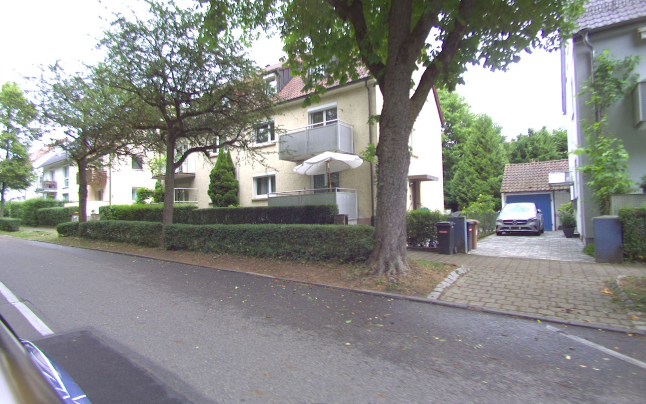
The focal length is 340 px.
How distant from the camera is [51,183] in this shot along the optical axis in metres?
36.7

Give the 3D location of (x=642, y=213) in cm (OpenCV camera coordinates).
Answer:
(727, 28, 752)

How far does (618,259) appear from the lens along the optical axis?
7.77 meters

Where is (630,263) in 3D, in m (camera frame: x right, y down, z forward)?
(7.11, 1.39, 7.63)

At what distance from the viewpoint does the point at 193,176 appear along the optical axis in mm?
22538

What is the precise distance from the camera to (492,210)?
54.4 feet

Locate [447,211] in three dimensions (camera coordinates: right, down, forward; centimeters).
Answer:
(402, 34, 1043)

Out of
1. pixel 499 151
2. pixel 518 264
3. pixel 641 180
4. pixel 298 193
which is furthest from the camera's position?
pixel 499 151

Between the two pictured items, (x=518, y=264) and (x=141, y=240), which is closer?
(x=518, y=264)

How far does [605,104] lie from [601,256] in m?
4.66

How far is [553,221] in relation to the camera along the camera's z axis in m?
19.1

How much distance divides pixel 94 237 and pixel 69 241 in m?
1.92

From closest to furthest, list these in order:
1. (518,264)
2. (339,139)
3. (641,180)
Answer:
1. (518,264)
2. (641,180)
3. (339,139)

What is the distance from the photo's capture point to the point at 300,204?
14.7m

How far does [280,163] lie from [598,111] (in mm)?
13172

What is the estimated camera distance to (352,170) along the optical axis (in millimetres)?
15434

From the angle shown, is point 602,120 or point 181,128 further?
point 181,128

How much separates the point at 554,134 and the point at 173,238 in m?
34.9

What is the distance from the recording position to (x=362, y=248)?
701 cm

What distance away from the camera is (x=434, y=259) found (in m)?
8.77

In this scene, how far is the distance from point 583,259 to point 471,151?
18.2 metres

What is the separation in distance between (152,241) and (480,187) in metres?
20.7

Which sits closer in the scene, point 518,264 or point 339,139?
point 518,264
